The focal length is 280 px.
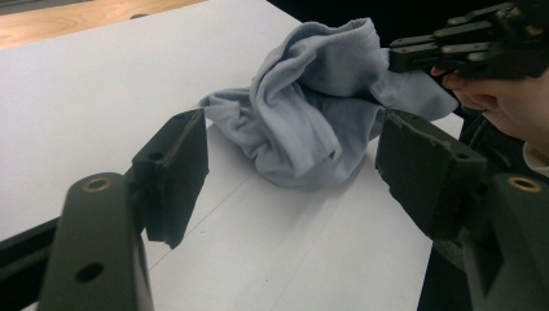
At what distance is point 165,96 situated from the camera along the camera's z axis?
33.6 cm

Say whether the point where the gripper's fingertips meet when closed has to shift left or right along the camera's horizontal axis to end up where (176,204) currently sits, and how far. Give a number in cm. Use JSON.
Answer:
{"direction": "left", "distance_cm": 3.4}

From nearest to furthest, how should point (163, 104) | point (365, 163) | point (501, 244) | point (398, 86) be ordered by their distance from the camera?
point (501, 244), point (398, 86), point (163, 104), point (365, 163)

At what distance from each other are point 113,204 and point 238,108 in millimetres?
229

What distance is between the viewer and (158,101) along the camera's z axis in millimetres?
327

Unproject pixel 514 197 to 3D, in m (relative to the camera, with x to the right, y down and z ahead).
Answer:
(0.055, 0.010, 0.064)

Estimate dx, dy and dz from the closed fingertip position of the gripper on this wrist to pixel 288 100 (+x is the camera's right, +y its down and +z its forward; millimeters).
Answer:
(8, -47, 157)

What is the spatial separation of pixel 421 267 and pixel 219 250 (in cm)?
20.9

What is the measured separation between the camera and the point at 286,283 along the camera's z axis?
0.790 feet

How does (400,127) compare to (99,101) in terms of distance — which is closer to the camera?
(400,127)

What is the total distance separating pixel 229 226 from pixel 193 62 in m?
0.246

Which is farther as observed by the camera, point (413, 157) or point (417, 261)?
point (417, 261)

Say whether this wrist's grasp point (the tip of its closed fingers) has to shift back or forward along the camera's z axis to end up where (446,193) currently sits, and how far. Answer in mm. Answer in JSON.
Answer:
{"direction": "back", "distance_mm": 30}

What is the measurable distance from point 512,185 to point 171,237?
0.305 ft

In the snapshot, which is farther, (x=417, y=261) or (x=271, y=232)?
(x=417, y=261)

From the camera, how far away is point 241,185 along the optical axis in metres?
0.289

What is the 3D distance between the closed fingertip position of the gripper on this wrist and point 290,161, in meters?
0.154

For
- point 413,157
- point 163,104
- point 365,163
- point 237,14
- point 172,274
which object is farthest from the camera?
point 237,14

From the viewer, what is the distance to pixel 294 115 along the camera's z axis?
263mm

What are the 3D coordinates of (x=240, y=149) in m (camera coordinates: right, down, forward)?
(-0.039, -0.007, 0.318)

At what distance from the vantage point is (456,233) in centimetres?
8.2

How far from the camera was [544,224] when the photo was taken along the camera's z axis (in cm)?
5.7

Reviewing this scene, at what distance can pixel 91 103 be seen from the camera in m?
0.297

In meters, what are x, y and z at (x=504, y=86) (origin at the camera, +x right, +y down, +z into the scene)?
(0.207, -0.062, 0.251)

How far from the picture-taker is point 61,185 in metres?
0.235

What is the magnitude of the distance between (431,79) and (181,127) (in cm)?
27.9

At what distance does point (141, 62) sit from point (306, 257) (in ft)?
1.014
